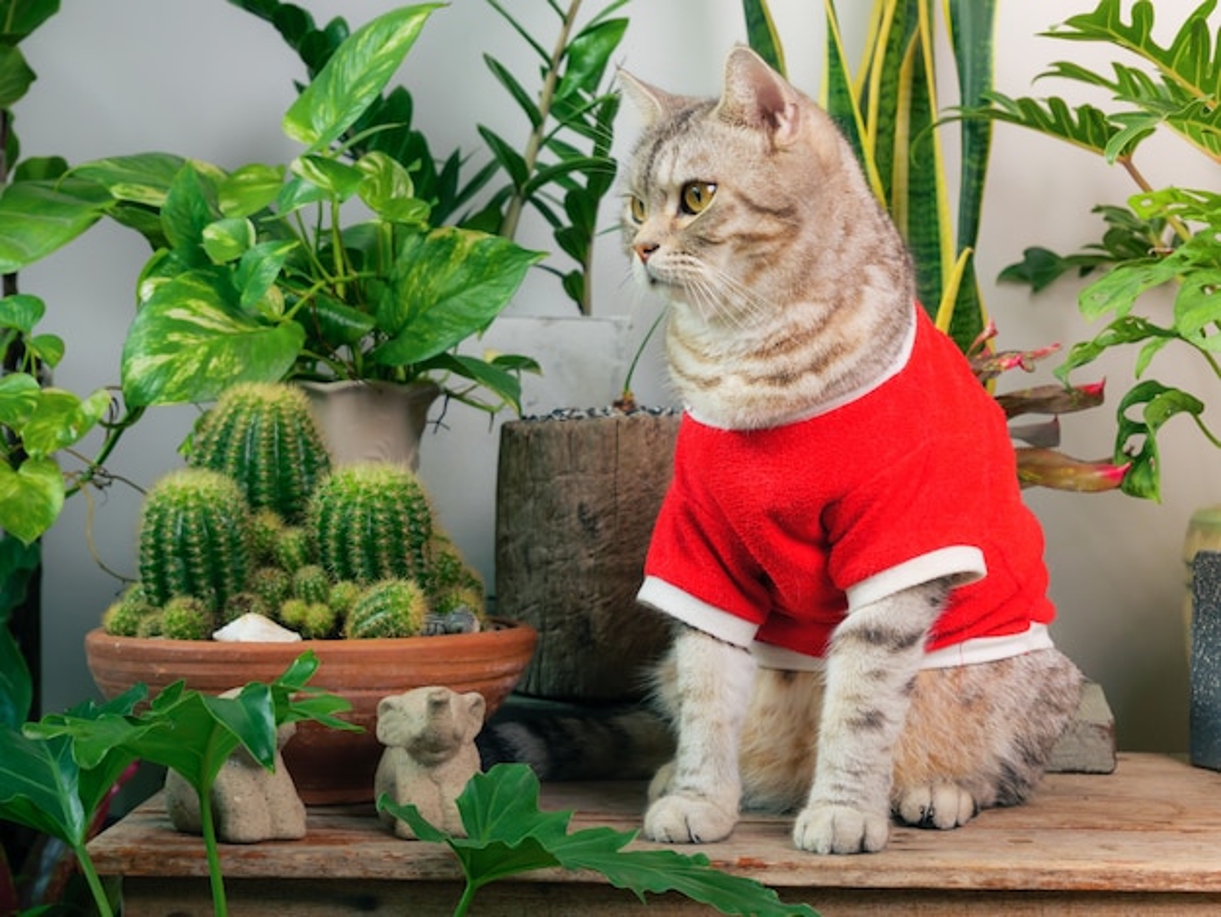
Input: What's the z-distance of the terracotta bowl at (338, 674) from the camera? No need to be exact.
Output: 116 cm
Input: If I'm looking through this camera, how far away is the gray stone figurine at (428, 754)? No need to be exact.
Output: 112 cm
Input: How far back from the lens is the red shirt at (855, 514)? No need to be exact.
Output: 112 cm
